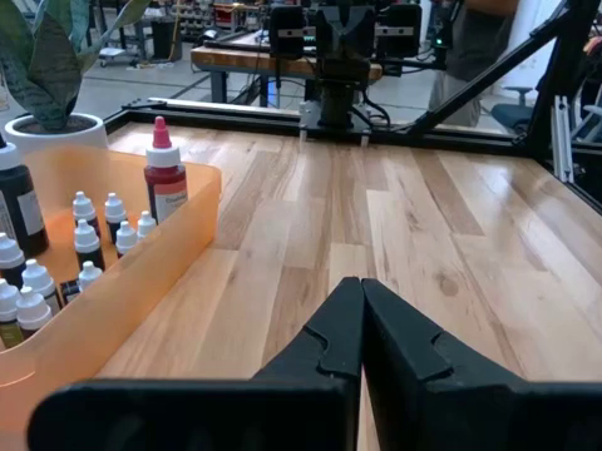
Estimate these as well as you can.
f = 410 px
Prompt: Which is nearer in depth, the spot at pixel (74, 363) or the spot at pixel (75, 147)?
Response: The spot at pixel (74, 363).

Prompt: Which is nearer in depth, the spot at pixel (198, 262) or the spot at pixel (480, 222)?
Response: The spot at pixel (198, 262).

Prompt: Which is nearer in depth, the spot at pixel (228, 214) or the spot at pixel (176, 105)?
Response: The spot at pixel (228, 214).

Prompt: How far does the spot at pixel (74, 363) sit from the spot at pixel (228, 214)?
Response: 24.3 centimetres.

Prompt: Tell me the distance between the camera and the spot at pixel (374, 224).
Response: 45.3 centimetres.

